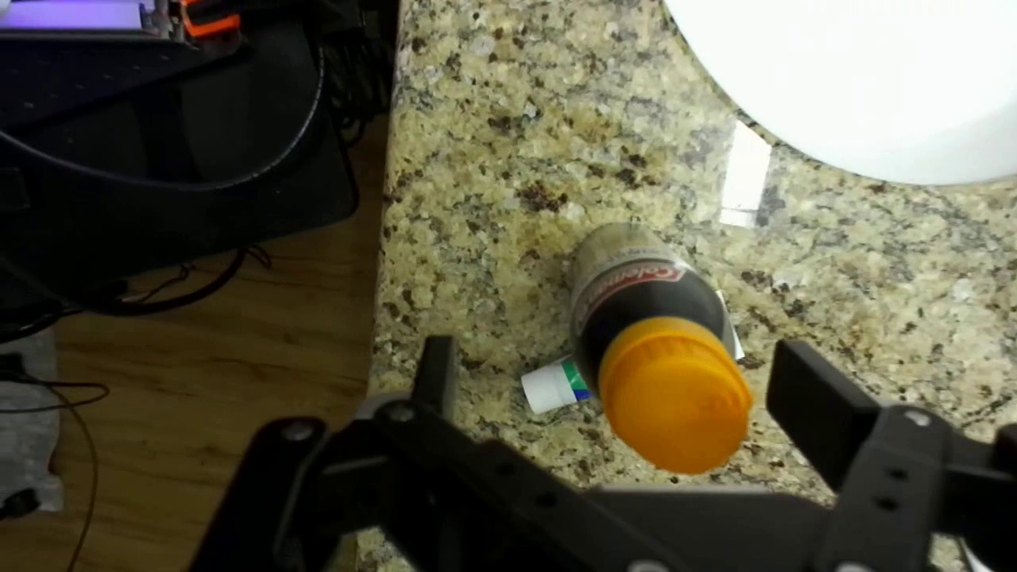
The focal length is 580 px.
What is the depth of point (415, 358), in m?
0.350
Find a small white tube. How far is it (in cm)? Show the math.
Pixel: (554, 385)
Edge pixels: (545, 365), (563, 406)
Size in the image = sqrt((563 - 545)^2 + (406 - 365)^2) = 45 px
True size ≈ 2.4 cm
Distance from the camera = focal length * true size / size in the image = 580 * 2.4 / 45 = 30.9 cm
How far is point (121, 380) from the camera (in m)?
1.313
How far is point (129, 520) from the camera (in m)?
1.393
